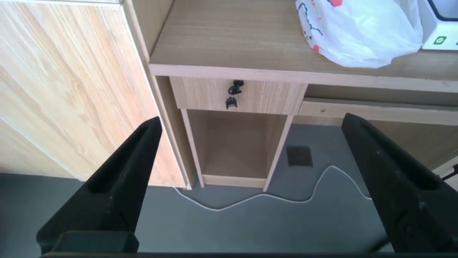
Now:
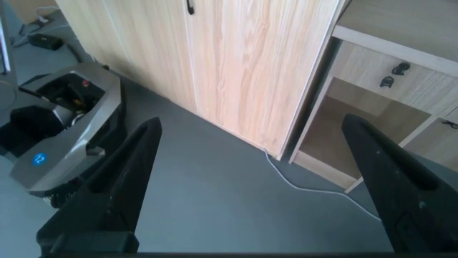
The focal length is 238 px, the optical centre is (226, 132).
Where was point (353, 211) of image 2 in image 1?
[278, 207]
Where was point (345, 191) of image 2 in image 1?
[263, 190]
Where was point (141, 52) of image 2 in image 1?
out of view
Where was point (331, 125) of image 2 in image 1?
[229, 132]
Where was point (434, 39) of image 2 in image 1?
[251, 50]
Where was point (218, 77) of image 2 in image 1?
[71, 142]
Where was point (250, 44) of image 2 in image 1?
[76, 103]
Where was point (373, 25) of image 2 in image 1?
[188, 52]
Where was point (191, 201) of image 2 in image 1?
out of view
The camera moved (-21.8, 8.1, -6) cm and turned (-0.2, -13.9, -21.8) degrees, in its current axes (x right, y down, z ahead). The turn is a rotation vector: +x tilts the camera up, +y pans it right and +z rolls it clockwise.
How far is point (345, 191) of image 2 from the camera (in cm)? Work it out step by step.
In image 1: (263, 190)
Lens distortion: small
Corrected for the turn = (263, 190) rotated by (0.2, 13.9, 21.8) degrees = (298, 214)
Shift in x = 298 - 345 = -47 px
Pixels from centre = 298 - 226 = 72 px
Depth = (focal length · move right - pixels from centre · move ahead) / shift = (238 · (-21.8) - 72 · (-6)) / (-47) = (-5188.4 - (-432)) / (-47) = -4756.4 / (-47) = 101.2 cm
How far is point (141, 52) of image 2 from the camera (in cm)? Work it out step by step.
In image 1: out of view, so can't triangulate
Depth ≈ 94.9 cm
